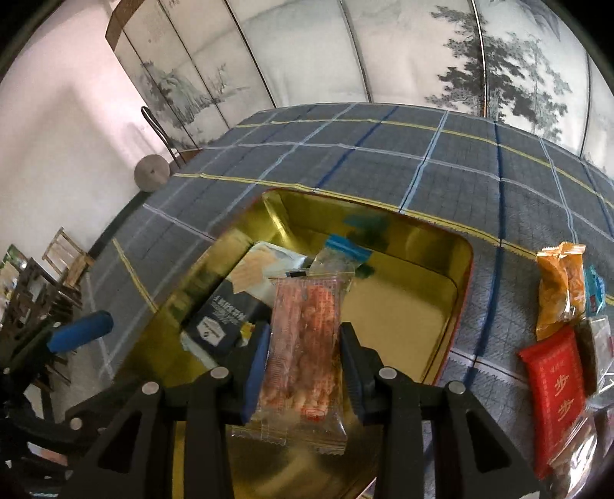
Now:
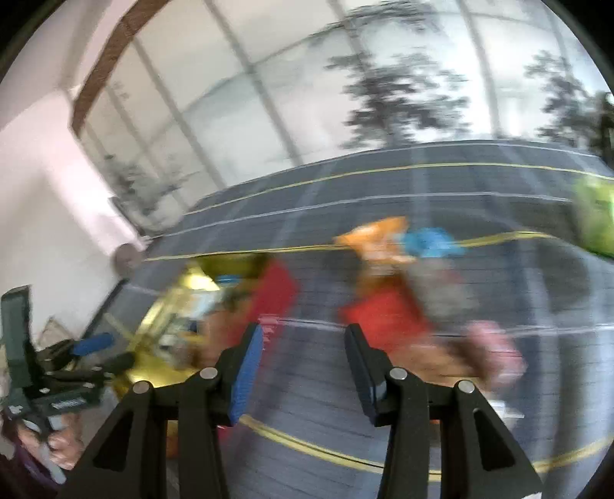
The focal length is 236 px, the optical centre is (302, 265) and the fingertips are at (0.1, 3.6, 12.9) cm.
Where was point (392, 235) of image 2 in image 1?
[580, 268]
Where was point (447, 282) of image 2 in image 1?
[609, 353]
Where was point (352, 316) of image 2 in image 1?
[532, 365]
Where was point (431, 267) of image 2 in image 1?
[602, 328]
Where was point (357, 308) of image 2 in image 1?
[538, 355]
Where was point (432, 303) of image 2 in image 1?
[598, 375]
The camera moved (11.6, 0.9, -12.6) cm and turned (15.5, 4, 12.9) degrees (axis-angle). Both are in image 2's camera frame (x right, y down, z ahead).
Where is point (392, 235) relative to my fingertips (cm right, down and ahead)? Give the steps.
Match in image 1: (580, 268)
Lens distortion: too large to triangulate
Depth ≈ 22.1 cm
Right of the camera ≈ 9.0 cm
Down from the camera ≈ -2.9 cm
From the fingertips = (right, down, depth) - fingertips = (9.0, -2.9, 22.1) - (0.1, 3.6, 12.9) = (8.9, -6.5, 9.2) cm
Between the fingers? no
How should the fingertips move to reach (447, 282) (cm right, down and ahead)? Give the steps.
Match in image 1: (609, 353)
Lens distortion: too large to triangulate
Depth ≈ 16.6 cm
Right of the camera ≈ 11.8 cm
Down from the camera ≈ 1.4 cm
From the fingertips = (right, down, depth) - fingertips = (11.8, 1.4, 16.6) - (0.1, 3.6, 12.9) = (11.7, -2.2, 3.7) cm
Between the fingers? no
